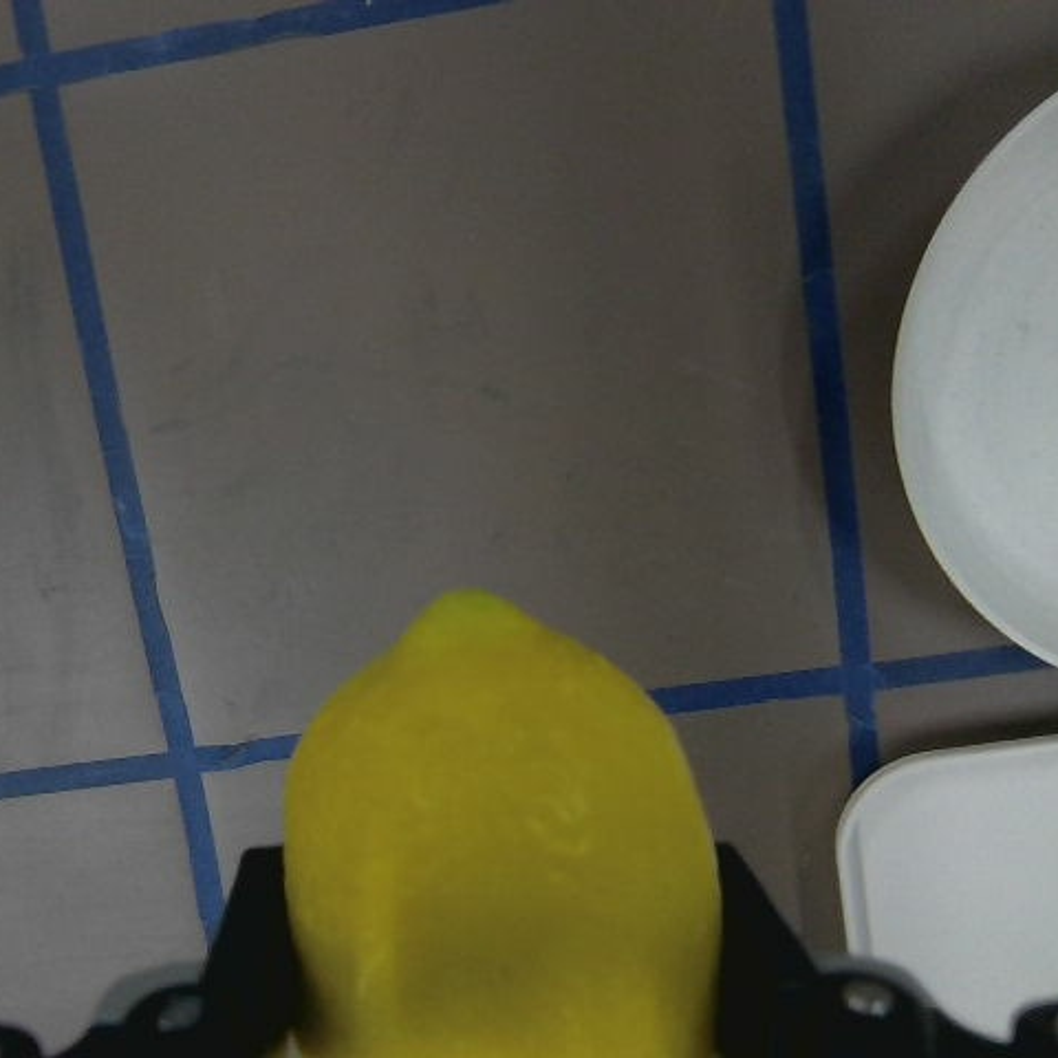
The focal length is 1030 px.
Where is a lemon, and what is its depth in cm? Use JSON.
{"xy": [503, 891], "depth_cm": 12.0}
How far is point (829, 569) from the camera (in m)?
0.343
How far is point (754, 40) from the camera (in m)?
0.314
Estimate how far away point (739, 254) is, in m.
0.326
